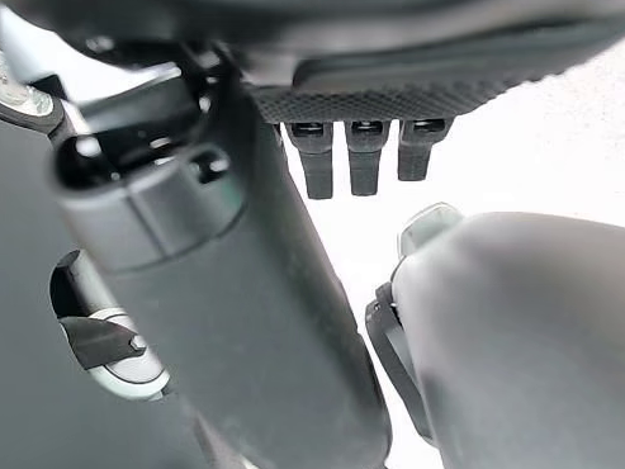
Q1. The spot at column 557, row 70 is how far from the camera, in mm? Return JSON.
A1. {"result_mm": 60}

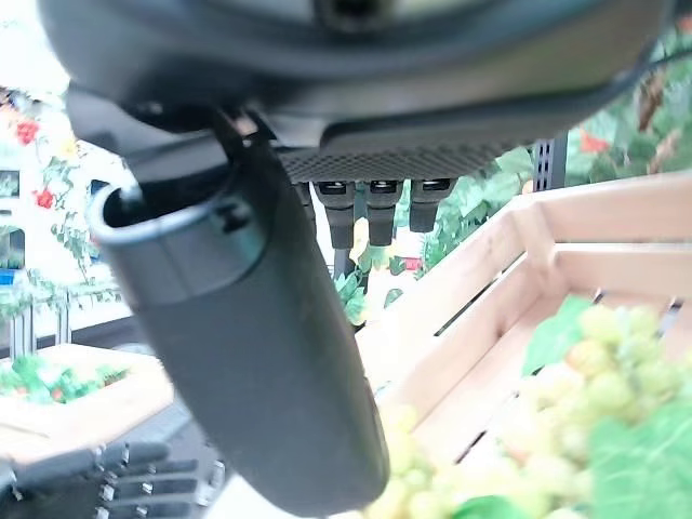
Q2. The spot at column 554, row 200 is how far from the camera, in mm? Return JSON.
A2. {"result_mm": 358}

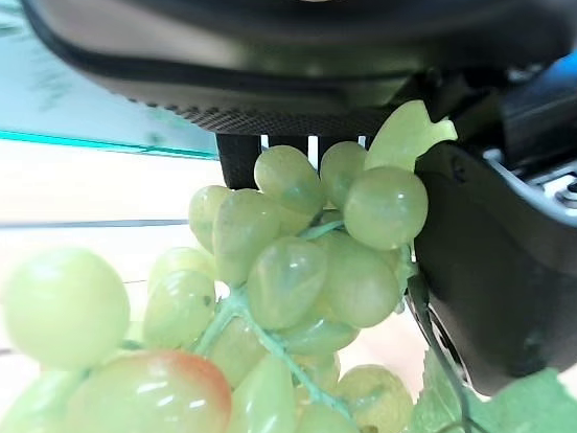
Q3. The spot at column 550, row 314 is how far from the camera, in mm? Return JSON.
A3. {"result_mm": 59}

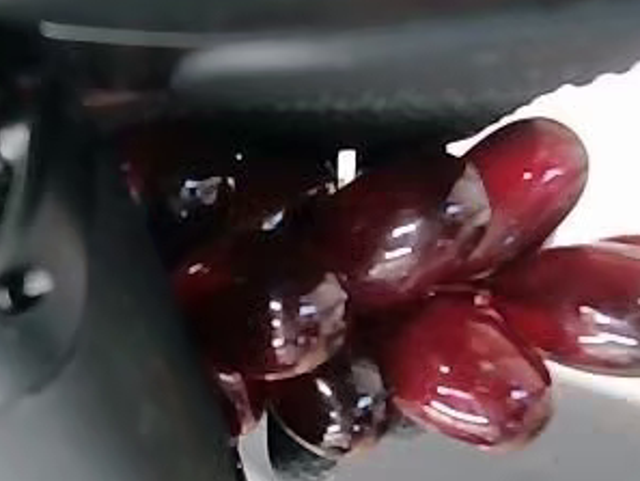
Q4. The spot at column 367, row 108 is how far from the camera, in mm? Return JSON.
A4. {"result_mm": 76}

